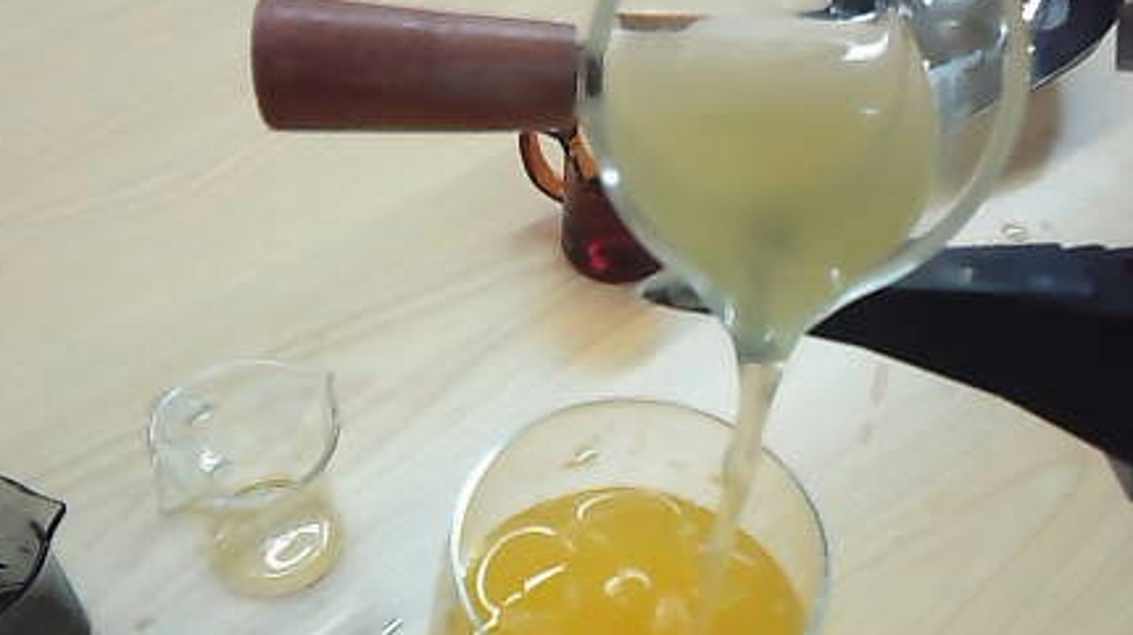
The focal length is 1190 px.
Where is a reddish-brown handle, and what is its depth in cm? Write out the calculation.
Position in the image: (335, 64)
Edge pixels: (254, 61), (575, 67)
Size in pixels = sqrt((575 - 254)**2 + (67 - 61)**2) = 321 px
True size ~ 4.4 cm
Distance = focal length * true size / size in pixels = 1190 * 4.4 / 321 = 16.3 cm
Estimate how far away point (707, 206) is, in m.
0.169
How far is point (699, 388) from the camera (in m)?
0.487
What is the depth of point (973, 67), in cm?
16.2
